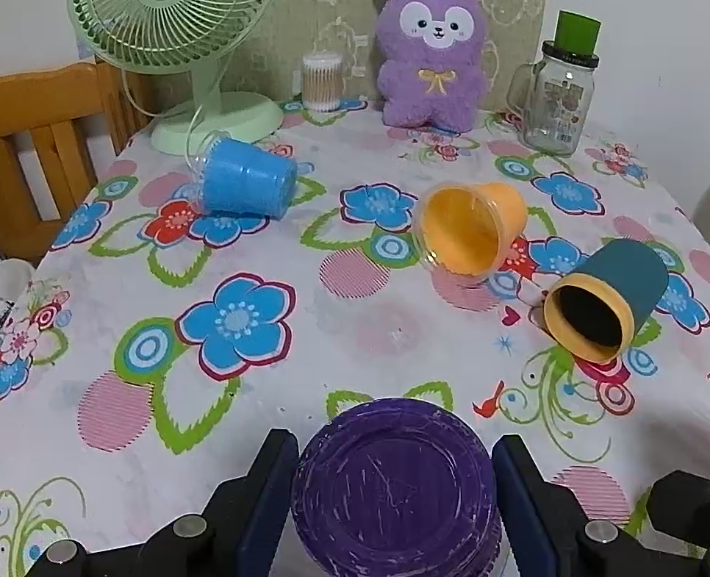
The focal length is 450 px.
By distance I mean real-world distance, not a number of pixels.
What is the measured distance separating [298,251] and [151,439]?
0.186m

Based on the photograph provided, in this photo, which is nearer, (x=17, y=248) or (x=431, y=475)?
(x=431, y=475)

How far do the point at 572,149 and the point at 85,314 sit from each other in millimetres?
561

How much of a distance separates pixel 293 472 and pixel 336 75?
56.1 cm

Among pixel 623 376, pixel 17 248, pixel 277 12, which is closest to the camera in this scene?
pixel 623 376

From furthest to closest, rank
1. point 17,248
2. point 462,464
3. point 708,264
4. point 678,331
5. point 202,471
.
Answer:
point 17,248 → point 708,264 → point 678,331 → point 202,471 → point 462,464

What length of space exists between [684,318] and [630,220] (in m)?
0.148

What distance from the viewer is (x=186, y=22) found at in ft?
1.180

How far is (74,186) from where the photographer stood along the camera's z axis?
65.7 cm

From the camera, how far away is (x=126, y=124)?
1.924 ft

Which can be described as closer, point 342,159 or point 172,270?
point 172,270

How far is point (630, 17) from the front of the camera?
0.500m

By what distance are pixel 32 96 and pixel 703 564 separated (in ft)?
2.724

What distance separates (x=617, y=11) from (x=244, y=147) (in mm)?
579

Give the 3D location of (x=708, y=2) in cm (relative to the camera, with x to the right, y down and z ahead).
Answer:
(55.2, -48.5, 44.8)

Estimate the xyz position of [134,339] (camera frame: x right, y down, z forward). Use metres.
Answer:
(-0.158, 0.034, 0.295)

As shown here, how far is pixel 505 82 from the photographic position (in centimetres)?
59.8

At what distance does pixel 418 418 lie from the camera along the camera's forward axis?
114mm

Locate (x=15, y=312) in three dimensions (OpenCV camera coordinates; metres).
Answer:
(-0.295, 0.014, 0.310)

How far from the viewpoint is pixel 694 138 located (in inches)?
24.41

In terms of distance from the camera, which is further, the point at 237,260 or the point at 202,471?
the point at 237,260

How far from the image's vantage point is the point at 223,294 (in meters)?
0.328

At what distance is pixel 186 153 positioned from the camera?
484 mm
